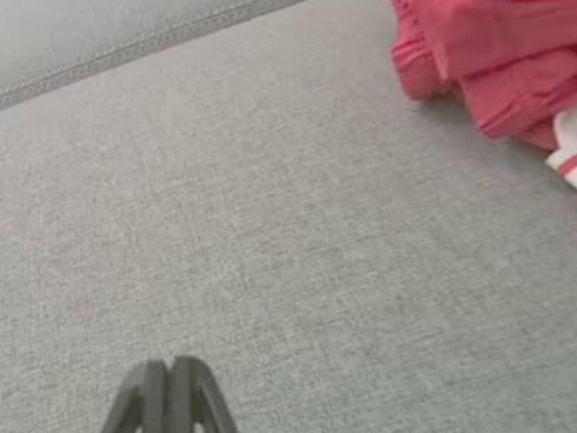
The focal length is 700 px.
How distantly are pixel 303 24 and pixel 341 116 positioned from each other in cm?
12.6

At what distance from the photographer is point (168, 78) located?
1.208 ft

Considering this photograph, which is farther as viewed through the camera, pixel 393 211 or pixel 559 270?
pixel 393 211

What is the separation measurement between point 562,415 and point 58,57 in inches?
19.98

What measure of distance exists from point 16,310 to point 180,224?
0.212 feet

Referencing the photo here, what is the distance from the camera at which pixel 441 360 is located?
7.16 inches

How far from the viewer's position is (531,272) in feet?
0.660

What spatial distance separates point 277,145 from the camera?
27.7cm

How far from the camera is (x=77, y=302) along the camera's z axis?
22.2 centimetres

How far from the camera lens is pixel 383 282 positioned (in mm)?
207

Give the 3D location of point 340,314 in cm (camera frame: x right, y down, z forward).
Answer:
(1.4, 2.8, 19.9)

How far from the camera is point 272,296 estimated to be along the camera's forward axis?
20.9 cm

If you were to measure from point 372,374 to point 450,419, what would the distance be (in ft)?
0.073

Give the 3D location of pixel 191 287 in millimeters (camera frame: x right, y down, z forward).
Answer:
(-30, 22, 218)

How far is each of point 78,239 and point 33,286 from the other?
2.6 centimetres

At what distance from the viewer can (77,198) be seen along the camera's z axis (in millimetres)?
275

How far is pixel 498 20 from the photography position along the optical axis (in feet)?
0.726

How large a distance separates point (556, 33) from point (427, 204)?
0.187 feet

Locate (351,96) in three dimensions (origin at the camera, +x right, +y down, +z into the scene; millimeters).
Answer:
(23, -46, 298)
